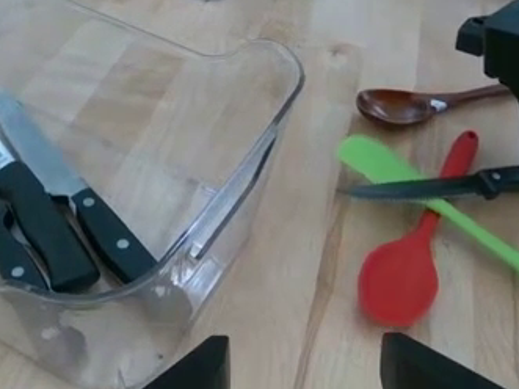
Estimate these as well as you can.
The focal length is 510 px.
In this image, the green spatula at pixel (486, 240) sits on the gripper's right.
The depth at the green spatula at pixel (486, 240) is 11.8 inches.
Measured sideways from the fingers, the position of the red spoon at pixel (408, 258) is 2.9 inches right.
